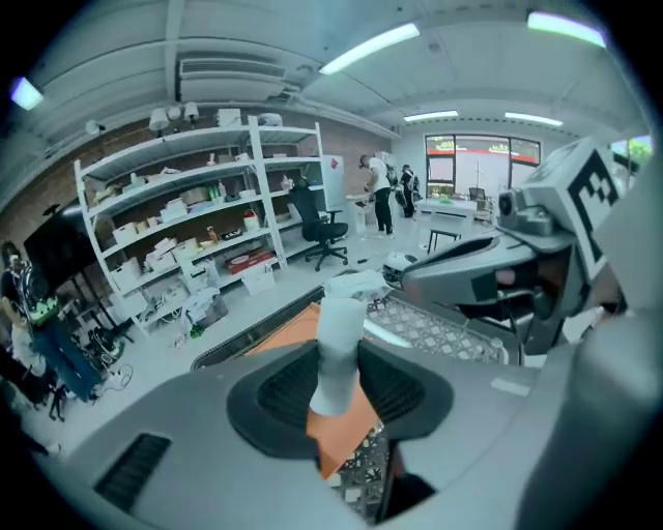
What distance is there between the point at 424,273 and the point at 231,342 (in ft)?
1.598

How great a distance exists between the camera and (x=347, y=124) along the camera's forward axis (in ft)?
9.630

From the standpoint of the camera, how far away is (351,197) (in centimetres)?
314.9

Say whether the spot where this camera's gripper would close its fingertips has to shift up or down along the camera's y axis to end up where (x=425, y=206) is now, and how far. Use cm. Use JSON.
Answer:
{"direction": "up", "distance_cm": 63.6}

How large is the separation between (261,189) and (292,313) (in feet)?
5.795

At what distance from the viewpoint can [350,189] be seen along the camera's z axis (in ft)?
11.862

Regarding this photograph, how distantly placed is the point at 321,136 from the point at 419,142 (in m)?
3.274

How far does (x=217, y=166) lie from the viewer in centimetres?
126.7

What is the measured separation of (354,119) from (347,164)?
102.9 cm

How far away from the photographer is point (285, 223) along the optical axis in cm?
210.0

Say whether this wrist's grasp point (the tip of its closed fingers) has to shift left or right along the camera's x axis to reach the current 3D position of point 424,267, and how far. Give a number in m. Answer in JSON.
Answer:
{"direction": "right", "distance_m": 0.075}

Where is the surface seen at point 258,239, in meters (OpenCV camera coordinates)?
(-1.238, -0.403, 2.387)

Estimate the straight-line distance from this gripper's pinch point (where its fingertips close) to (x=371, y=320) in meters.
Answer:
0.344

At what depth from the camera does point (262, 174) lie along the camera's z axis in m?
1.623

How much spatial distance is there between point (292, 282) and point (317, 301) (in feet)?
4.704

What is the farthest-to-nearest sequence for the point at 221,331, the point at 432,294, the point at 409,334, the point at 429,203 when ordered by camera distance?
the point at 429,203 → the point at 221,331 → the point at 409,334 → the point at 432,294

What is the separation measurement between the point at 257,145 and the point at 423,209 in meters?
1.994

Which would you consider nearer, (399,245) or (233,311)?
(233,311)

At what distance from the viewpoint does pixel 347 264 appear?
211.1 cm

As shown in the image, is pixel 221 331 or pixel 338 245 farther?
pixel 338 245

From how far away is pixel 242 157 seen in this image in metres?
1.453

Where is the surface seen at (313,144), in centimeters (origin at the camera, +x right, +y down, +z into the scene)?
(-40.0, -229.3, 253.8)

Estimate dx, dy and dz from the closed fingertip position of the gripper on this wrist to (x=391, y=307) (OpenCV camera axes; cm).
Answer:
(16.6, 8.1, 34.3)

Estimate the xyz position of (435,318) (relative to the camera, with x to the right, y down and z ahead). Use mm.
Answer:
(288, 154, 386)

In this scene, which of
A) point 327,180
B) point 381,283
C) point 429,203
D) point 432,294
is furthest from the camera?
point 327,180

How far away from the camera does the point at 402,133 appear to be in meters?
3.861

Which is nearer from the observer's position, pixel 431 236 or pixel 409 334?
pixel 409 334
